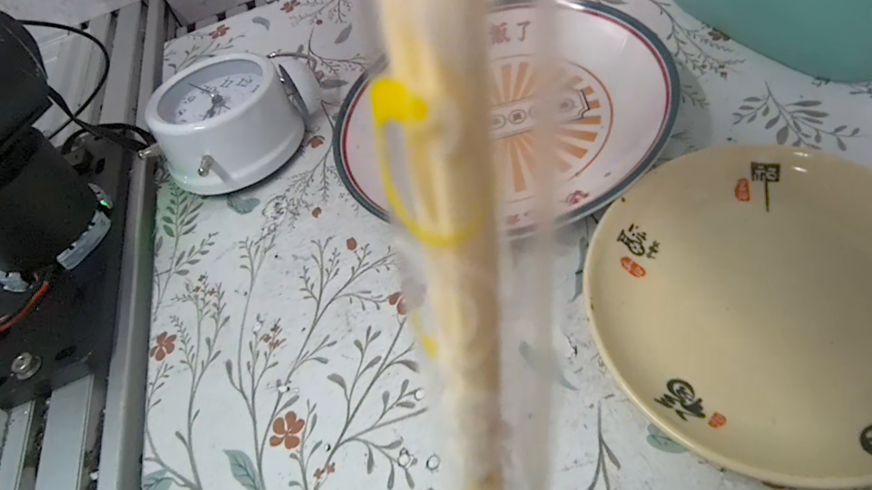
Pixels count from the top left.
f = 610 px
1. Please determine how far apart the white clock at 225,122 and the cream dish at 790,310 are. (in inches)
Approximately 12.0 inches
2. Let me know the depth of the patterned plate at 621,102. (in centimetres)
Approximately 35.2 centimetres
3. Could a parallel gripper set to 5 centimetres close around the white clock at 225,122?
No
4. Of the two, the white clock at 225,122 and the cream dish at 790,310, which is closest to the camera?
The cream dish
